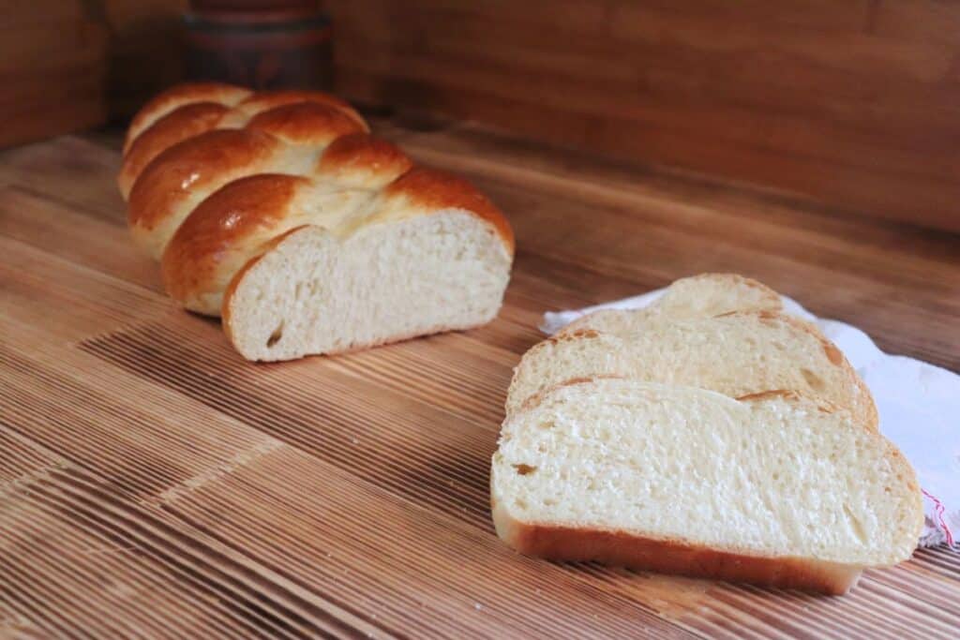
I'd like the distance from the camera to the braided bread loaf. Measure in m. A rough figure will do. 0.49
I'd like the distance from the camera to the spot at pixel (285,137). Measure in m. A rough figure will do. 0.57
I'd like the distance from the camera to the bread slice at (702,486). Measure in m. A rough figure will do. 0.39
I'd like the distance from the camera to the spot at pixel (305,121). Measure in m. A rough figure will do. 0.57
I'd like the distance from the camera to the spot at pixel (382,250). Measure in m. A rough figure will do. 0.50
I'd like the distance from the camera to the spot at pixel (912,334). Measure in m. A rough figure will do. 0.55
